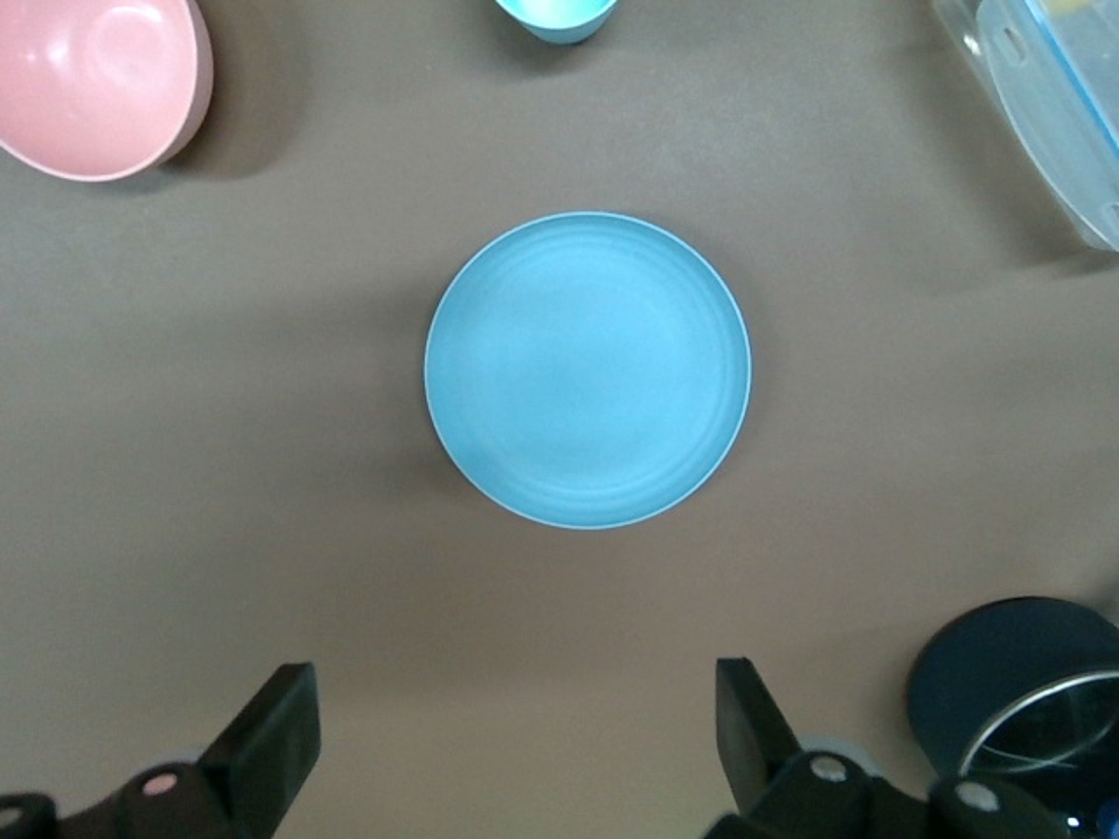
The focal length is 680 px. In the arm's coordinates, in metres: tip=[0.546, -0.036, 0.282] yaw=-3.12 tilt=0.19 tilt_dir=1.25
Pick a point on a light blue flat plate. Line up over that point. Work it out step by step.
Light blue flat plate: pixel (588, 369)
Where the gripper would land: (570, 384)
Gap right in the image ≈ 0.011 m
Gap up in the image ≈ 0.010 m
Image right, in the arm's axes = (cos(yaw), sin(yaw)) = (cos(-3.12), sin(-3.12)) = (-1.000, -0.022)
Image up, in the arm's axes = (-sin(yaw), cos(yaw)) = (0.022, -1.000)
Move = gap right × image right + gap up × image up = 0.011 × (-1.000, -0.022) + 0.010 × (0.022, -1.000) = (-0.011, -0.010) m
New position = tip + move = (0.546, -0.036) + (-0.011, -0.010) = (0.535, -0.046) m
Distance to move = √((-0.011)² + (-0.010)²) = 0.015 m
Lined up to begin with (within 0.02 m)? 0.015 < 0.02, so yes
